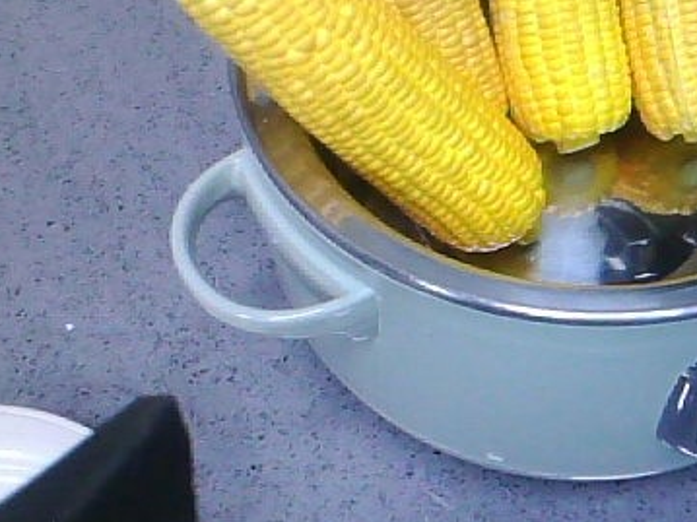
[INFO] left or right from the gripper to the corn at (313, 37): Left
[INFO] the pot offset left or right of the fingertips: Right by 0.044 m
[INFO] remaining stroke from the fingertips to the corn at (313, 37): 0.177 m
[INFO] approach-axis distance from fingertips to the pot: 0.132 m
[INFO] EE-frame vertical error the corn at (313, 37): Up by 0.014 m
